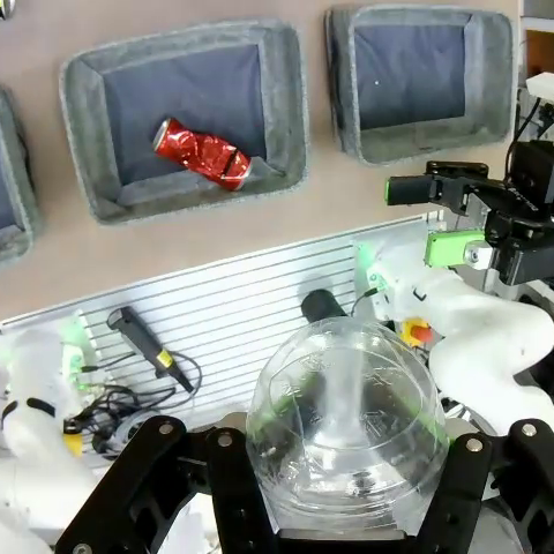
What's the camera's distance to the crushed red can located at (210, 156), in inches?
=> 19.2
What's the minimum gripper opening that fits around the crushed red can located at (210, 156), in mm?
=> 50
